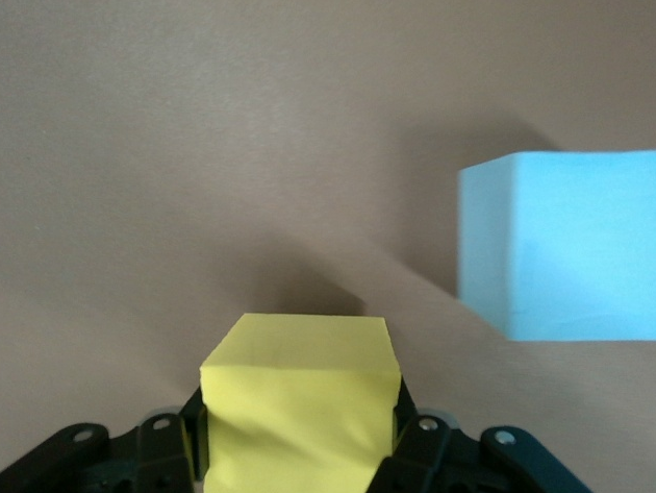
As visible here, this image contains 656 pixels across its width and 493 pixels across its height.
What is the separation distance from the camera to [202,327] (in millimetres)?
193

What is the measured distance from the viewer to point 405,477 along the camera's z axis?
0.084 m

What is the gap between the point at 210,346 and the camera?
0.635ft

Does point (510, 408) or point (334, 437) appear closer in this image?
point (334, 437)

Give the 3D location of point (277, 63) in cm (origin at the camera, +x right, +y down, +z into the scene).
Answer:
(-2.2, -8.2, 18.0)

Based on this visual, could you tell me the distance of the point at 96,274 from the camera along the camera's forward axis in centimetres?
19.0

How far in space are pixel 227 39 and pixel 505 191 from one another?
0.442ft

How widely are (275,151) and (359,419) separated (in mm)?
119

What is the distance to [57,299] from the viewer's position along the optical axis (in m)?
0.192

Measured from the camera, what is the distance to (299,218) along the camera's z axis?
0.613ft

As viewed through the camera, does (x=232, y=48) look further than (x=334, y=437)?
Yes

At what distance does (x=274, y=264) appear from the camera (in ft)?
0.621

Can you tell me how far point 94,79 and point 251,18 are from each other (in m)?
0.076

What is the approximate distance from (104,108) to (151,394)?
13.6cm

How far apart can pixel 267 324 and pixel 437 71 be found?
13.2 cm

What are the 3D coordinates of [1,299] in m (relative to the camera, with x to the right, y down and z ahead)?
(-0.156, 0.025, 0.192)

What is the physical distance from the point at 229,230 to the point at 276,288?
0.113 ft

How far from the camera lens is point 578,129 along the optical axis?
181 millimetres

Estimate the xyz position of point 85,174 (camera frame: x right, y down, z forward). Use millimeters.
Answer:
(-111, -33, 186)

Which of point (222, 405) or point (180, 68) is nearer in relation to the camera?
point (222, 405)

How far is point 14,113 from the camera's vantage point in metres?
0.183
